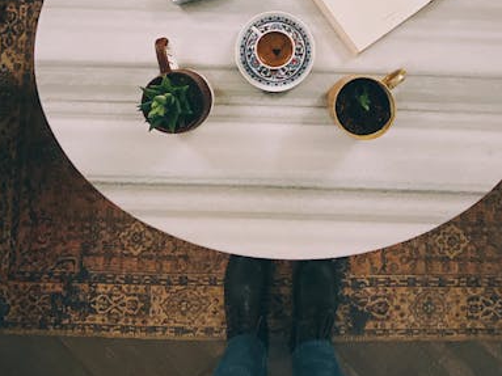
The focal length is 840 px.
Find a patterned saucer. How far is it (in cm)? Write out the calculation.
Pixel: (285, 71)
Edges: (271, 11), (277, 91)
Size in the image = sqrt((277 - 271)^2 + (91 - 11)^2) = 80 px
Real size: about 11.5 cm
Distance from the camera = focal length * real size / size in the image = 840 * 11.5 / 80 = 120.8 cm
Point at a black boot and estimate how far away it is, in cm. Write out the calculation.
Pixel: (247, 296)
Edges: (247, 258), (247, 332)
Size in the image = 332 - 258 = 74 px
Real size: about 14.0 cm
Distance from the camera = focal length * real size / size in the image = 840 * 14.0 / 74 = 158.9 cm
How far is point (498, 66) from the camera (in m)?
1.232
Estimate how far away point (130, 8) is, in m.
1.230
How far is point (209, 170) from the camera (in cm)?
120.3
